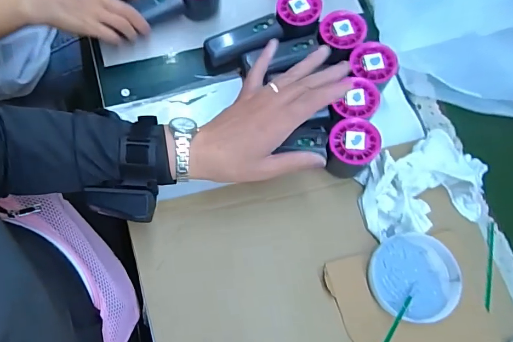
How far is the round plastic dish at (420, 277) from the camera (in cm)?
43.6
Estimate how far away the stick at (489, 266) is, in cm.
45.7
